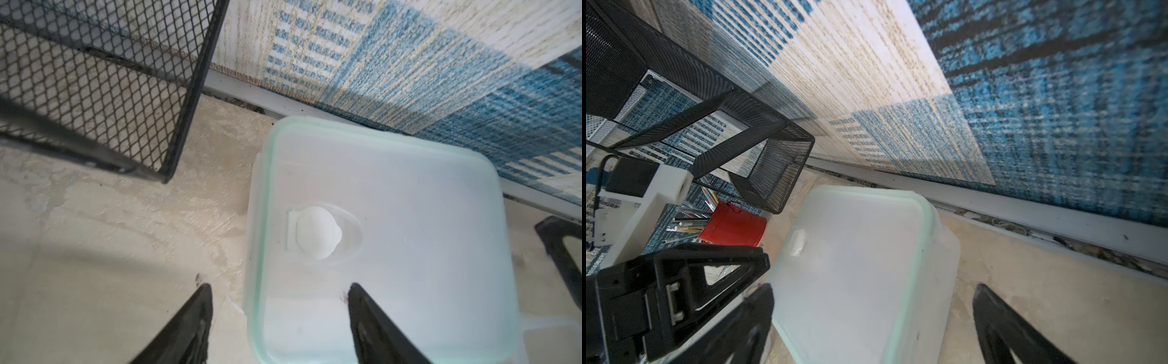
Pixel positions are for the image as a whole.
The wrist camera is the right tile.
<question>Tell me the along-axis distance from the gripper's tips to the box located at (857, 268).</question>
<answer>Depth-wise, along the approach, the box located at (857, 268) lies in front of the fingers by 5 centimetres.</answer>
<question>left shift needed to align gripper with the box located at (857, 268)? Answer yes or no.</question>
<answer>yes</answer>
